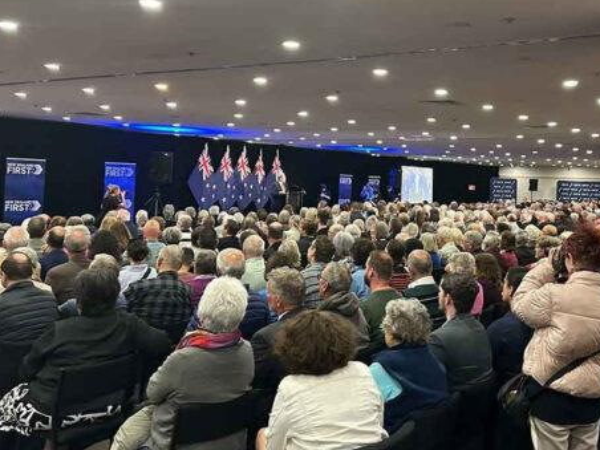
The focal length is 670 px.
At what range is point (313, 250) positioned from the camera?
548cm

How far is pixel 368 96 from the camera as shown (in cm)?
1130

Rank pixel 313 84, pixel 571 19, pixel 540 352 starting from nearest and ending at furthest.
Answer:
1. pixel 540 352
2. pixel 571 19
3. pixel 313 84

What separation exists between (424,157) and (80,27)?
1004 inches

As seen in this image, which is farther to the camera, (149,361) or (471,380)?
(149,361)

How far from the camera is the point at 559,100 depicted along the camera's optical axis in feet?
34.9

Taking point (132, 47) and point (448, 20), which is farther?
point (132, 47)

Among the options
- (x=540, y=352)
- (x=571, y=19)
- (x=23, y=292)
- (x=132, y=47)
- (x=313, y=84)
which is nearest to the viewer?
(x=540, y=352)

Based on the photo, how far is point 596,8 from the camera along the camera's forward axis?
210 inches

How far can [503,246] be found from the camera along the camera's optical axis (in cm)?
682

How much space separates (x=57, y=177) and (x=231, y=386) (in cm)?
1726

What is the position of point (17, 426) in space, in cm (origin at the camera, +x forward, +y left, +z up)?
(367, 147, -106)

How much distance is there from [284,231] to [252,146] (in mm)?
15656

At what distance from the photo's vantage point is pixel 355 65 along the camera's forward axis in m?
8.58

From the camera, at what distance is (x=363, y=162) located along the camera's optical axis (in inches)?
1175

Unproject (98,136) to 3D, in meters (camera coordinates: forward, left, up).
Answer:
(19.93, 5.79, 2.58)

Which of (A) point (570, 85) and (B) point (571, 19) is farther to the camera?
(A) point (570, 85)

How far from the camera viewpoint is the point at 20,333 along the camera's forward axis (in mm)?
4004

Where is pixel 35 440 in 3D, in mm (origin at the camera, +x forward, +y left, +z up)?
(4129, 1561, -1276)

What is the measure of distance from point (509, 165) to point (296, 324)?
116 ft

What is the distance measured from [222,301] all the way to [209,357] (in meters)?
0.26

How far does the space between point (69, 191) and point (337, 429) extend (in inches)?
717

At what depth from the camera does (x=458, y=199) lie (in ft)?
119
